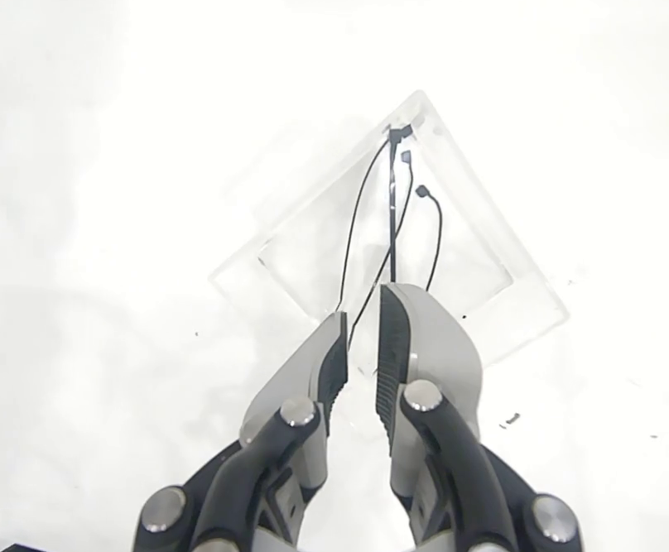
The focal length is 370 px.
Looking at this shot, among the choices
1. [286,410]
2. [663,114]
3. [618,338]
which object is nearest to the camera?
[286,410]

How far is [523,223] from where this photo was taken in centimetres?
15.7

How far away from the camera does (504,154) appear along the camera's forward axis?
15.1cm

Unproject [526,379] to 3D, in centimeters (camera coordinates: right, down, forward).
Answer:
(9.7, 5.3, 17.5)

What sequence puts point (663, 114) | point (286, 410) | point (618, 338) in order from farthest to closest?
point (618, 338), point (663, 114), point (286, 410)

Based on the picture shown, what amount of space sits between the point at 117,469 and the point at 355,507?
5.56 inches

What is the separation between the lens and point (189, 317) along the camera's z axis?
0.598 ft

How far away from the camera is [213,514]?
0.062m

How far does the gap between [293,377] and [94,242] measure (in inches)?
5.19

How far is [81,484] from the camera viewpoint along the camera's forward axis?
218mm

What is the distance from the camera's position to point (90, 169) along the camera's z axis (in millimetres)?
168

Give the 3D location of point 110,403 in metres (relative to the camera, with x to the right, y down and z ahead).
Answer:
(-0.120, 0.070, 0.200)

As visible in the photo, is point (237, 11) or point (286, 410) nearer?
point (286, 410)

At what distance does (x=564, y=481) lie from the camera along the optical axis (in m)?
0.190

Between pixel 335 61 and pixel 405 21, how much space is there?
0.093 ft

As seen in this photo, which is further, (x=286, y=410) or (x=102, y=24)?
(x=102, y=24)

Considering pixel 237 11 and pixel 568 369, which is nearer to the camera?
pixel 237 11

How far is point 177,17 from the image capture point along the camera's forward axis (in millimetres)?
150

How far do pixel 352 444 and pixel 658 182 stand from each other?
0.186m

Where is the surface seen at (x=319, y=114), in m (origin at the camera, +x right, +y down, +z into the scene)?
(-0.005, -0.063, 0.154)

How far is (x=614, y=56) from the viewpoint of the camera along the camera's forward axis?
0.455 feet

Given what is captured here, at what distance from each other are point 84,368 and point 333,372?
0.156m

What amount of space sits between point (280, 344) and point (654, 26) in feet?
0.635
